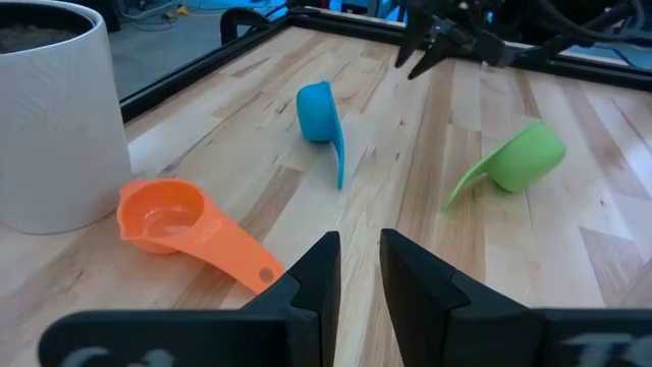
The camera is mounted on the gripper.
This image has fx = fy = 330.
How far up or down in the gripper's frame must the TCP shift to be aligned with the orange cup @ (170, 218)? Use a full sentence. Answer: For the arm to point straight at the orange cup @ (170, 218), its up/down shift in the gripper's frame is 6 centimetres down.
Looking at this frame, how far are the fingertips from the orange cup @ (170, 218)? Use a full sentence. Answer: The gap between the jaw tips and the orange cup @ (170, 218) is about 21 centimetres.
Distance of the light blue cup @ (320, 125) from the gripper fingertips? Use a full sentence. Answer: The Euclidean distance from the gripper fingertips to the light blue cup @ (320, 125) is 26 centimetres.
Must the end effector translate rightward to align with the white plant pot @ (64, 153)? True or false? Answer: False.
